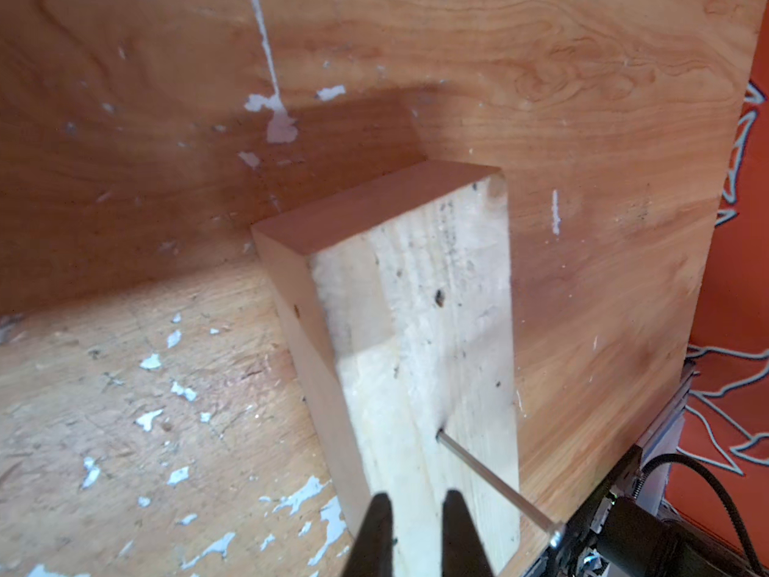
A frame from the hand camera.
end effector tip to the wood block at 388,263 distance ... 60 mm
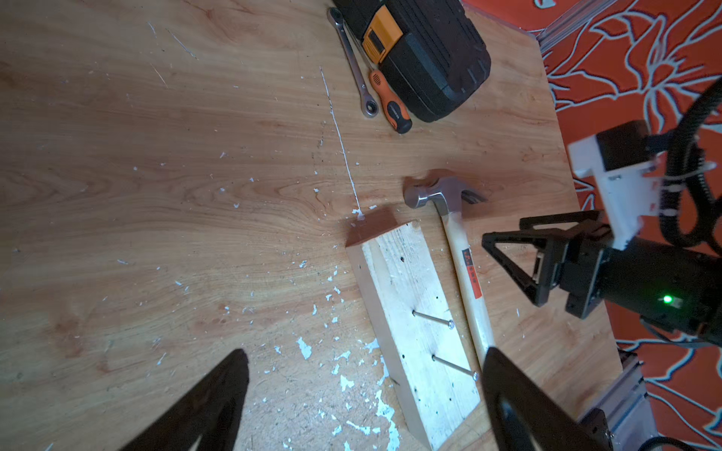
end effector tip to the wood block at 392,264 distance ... 166 mm
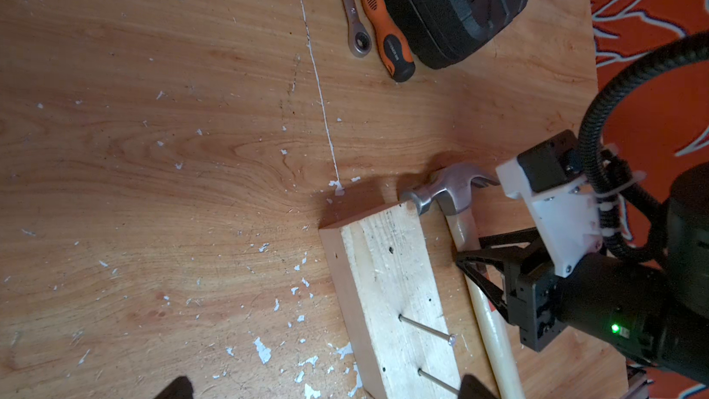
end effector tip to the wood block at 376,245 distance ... 145 mm
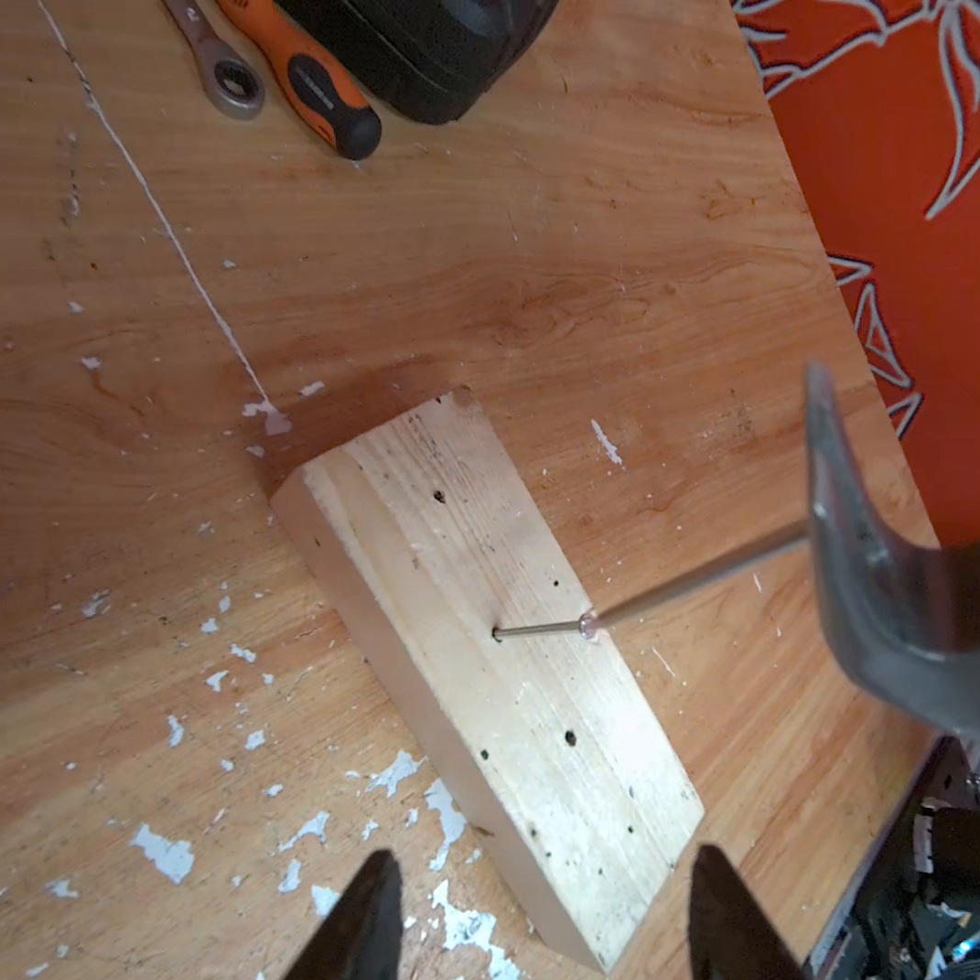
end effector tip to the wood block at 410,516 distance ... 141 mm
